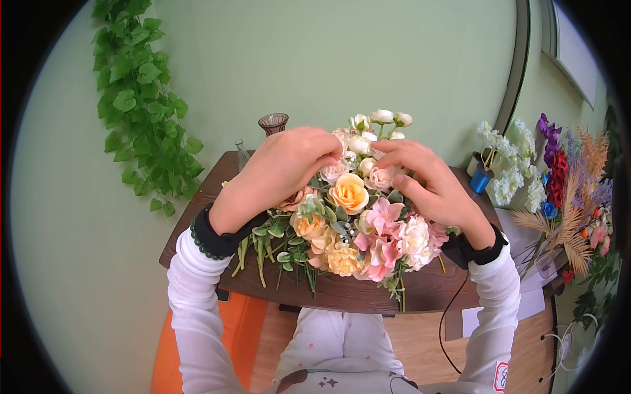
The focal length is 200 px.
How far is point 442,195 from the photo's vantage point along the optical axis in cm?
18.1

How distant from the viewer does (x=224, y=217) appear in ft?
0.615

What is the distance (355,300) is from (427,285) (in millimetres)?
193

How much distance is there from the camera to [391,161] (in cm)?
21.5

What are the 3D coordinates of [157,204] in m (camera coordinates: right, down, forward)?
(-0.650, -0.007, 0.615)

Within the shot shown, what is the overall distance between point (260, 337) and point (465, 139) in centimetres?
144.2

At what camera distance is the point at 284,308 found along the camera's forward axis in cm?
108.3

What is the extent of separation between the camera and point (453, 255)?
24.4 centimetres

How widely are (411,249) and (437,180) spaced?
0.077 m

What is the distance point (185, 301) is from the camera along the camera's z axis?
215 millimetres

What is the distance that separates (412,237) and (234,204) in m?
0.180

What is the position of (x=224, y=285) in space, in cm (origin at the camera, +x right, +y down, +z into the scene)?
(-25.1, 20.9, 46.2)

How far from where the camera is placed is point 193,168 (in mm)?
738

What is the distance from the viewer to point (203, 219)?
19.1 cm

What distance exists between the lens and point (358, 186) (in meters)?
0.229

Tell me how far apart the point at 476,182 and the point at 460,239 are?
589 mm

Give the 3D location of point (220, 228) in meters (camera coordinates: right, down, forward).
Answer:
(-0.102, 0.022, 0.190)

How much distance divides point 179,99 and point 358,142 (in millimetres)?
644
